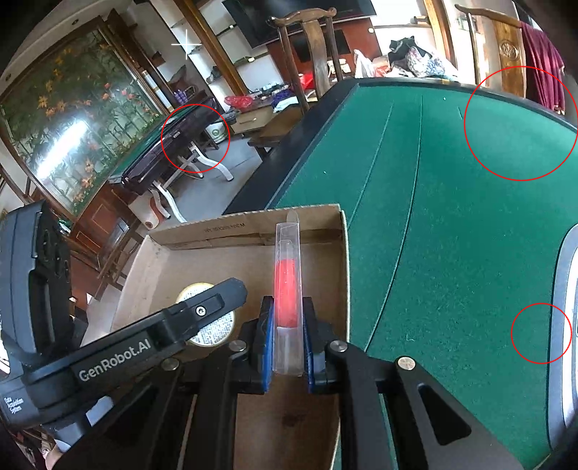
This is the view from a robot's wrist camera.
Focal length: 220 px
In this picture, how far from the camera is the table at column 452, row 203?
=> about 15.1 cm
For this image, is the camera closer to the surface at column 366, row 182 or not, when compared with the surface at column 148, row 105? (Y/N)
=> Y
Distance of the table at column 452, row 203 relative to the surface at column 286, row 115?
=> about 113.5 cm
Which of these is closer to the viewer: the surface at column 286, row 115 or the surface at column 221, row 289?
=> the surface at column 221, row 289
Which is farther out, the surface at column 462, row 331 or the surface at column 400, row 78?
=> the surface at column 400, row 78
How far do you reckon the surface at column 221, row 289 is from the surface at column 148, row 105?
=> about 322.6 cm
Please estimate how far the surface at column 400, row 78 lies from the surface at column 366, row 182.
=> about 34.3 cm
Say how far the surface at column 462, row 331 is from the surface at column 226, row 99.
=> about 273.4 cm
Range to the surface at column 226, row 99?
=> about 207.9 cm
